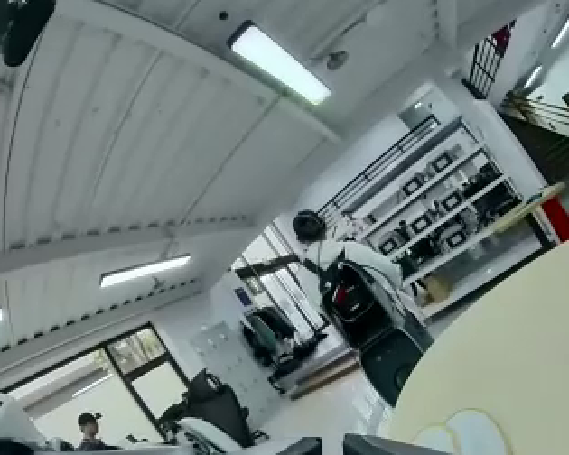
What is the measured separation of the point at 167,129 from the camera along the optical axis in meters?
2.346

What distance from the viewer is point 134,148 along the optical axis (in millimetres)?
2272

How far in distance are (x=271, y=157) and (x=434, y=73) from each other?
246.6cm

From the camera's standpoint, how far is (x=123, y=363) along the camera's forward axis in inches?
153.12

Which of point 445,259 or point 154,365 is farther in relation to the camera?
point 154,365

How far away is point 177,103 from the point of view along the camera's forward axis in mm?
2205

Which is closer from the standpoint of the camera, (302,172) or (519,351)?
(519,351)

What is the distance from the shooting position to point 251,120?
9.595 ft

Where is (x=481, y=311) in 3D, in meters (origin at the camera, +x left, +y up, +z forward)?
(-0.604, -0.233, 0.678)

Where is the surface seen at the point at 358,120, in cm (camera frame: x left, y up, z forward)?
(-101.5, 158.4, 390.0)

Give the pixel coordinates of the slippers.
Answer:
(465, 437)

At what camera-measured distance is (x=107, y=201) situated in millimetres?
2485

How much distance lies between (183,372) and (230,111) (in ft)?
13.777

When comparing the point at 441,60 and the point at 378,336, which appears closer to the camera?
the point at 378,336

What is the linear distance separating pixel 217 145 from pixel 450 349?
2.847 meters

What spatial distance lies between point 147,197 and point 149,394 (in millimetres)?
3225

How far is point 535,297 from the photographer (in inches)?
20.63

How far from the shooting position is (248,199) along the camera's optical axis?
14.334 ft
